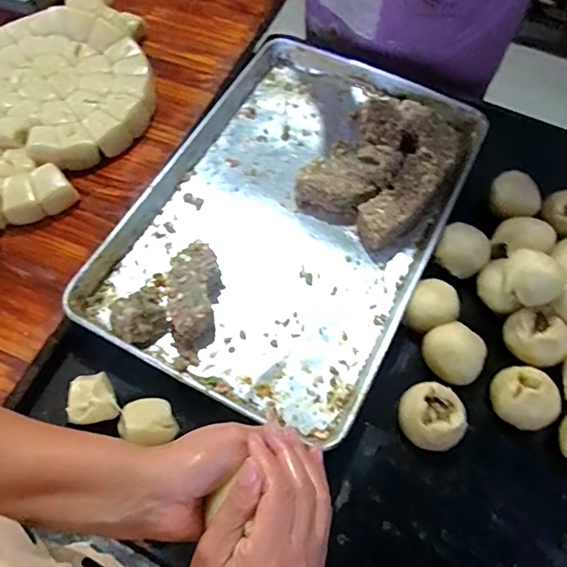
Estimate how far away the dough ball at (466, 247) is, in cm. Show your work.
Edge pixels: (440, 240), (488, 262)
Real size ≈ 7.6 cm
Size in the image = √((488 - 440)² + (262 - 240)²) = 53 px
Focal length ≈ 500 px
Distance from the camera = focal length × real size / size in the image = 500 × 7.6 / 53 = 71.7 cm
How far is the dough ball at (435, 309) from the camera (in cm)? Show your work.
Edge pixels: (405, 311), (460, 311)
Real size ≈ 7.4 cm
Size in the image = 460 - 405 = 55 px
Distance from the camera = focal length × real size / size in the image = 500 × 7.4 / 55 = 67.3 cm
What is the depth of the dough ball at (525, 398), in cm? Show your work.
Edge pixels: (489, 397), (561, 397)
Real size ≈ 8.9 cm
Size in the image = 561 - 489 = 72 px
Distance from the camera = focal length × real size / size in the image = 500 × 8.9 / 72 = 61.8 cm
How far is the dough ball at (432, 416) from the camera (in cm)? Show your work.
Edge pixels: (397, 415), (466, 415)
Real size ≈ 8.5 cm
Size in the image = 466 - 397 = 69 px
Distance from the camera = focal length × real size / size in the image = 500 × 8.5 / 69 = 61.6 cm
